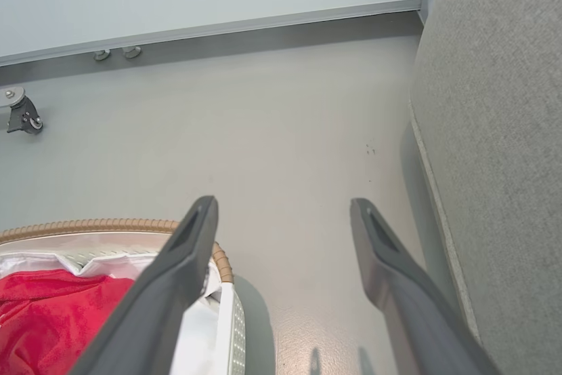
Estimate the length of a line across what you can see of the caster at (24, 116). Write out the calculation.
Actual size ~ 6.4 cm
Endpoints: (24, 132), (26, 97)
Size in the image = sqrt((26 - 24)**2 + (132 - 97)**2) = 35 px
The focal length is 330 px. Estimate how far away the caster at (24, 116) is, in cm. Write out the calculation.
Distance = focal length * actual size / size in the image = 330 * 6.4 / 35 = 60.3 cm
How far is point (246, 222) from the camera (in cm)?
45.5
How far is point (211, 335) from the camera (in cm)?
33.1
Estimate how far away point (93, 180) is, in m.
0.538
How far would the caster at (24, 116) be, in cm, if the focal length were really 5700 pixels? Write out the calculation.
Distance = focal length * actual size / size in the image = 5700 * 6.4 / 35 = 1042.3 cm
